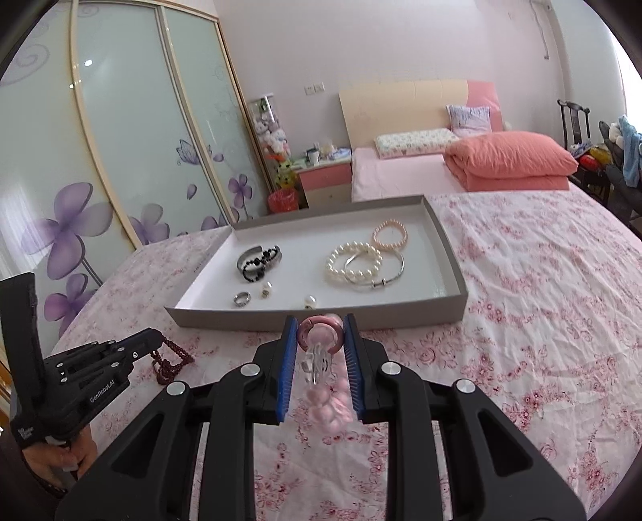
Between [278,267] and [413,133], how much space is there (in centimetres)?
192.9

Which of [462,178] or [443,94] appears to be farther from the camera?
[443,94]

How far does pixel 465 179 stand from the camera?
103.3 centimetres

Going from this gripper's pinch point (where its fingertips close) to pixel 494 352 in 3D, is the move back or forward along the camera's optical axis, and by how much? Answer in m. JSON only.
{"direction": "forward", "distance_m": 0.022}

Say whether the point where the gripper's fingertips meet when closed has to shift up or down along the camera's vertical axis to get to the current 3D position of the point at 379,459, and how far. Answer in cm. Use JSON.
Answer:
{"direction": "down", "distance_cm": 9.1}

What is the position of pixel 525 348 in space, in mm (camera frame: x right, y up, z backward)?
(167, -72, -140)

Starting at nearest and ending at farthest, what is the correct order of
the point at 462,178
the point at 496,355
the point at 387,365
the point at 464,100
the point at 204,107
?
the point at 387,365 → the point at 496,355 → the point at 462,178 → the point at 204,107 → the point at 464,100

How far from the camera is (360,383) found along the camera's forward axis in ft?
0.232

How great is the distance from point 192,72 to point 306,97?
1021 mm

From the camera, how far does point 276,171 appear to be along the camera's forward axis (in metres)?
2.150

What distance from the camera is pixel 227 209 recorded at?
1.663m

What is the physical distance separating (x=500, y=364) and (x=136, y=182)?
1.402 m

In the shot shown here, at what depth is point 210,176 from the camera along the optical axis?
150.8 cm

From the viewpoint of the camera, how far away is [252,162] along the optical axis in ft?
6.875

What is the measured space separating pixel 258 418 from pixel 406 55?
241.0 centimetres

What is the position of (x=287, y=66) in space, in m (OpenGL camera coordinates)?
(-0.293, 1.717, -1.686)

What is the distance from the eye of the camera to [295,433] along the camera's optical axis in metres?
0.147

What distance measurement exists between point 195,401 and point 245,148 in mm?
2265

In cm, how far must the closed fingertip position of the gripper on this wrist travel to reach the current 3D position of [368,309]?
7.0

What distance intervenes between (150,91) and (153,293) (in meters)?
1.381

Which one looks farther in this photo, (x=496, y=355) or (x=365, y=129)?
(x=365, y=129)

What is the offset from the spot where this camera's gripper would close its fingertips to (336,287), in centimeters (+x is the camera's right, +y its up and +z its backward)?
(1.6, 0.7, -13.6)

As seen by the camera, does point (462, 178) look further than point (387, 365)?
Yes

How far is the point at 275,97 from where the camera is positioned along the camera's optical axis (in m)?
1.878

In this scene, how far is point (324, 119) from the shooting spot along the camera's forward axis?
196.1 centimetres

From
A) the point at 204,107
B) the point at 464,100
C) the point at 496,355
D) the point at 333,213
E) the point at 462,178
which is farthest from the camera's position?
the point at 464,100

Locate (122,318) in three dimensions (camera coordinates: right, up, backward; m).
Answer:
(-0.349, -0.103, -0.323)
